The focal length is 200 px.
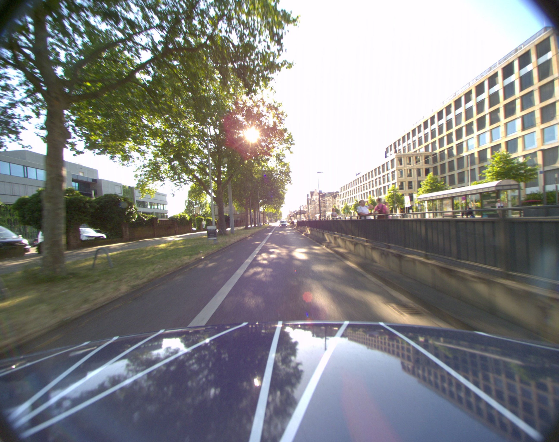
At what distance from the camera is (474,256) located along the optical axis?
2.88m

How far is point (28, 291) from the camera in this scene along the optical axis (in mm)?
4892

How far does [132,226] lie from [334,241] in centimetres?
2062

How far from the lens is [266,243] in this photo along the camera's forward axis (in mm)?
13982

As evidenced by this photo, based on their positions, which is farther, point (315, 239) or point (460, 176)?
point (460, 176)

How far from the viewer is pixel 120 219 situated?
18.6m

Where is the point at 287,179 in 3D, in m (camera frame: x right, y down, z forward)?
(1.49, -9.04, 40.25)

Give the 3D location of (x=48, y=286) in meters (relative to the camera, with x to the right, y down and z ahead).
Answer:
(-6.02, 1.63, 5.10)

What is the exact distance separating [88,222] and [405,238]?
70.2 feet

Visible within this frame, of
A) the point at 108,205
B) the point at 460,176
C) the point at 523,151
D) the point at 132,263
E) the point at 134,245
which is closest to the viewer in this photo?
the point at 132,263

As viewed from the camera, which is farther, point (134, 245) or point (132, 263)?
point (134, 245)

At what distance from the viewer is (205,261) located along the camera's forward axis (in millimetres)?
8200

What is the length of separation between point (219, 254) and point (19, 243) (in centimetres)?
1464

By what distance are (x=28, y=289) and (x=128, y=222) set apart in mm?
17150

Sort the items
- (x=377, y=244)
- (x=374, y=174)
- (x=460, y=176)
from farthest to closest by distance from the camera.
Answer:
1. (x=374, y=174)
2. (x=460, y=176)
3. (x=377, y=244)

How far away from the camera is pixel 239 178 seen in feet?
89.0

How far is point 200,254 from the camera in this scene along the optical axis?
374 inches

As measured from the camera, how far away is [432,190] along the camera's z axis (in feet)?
121

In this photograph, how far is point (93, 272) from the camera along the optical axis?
691 cm

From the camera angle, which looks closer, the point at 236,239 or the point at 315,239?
the point at 315,239

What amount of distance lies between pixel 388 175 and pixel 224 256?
69531 millimetres

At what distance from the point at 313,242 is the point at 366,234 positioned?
25.2 ft

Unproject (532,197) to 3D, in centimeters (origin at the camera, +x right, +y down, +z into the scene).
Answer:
(4151, -423, 3233)
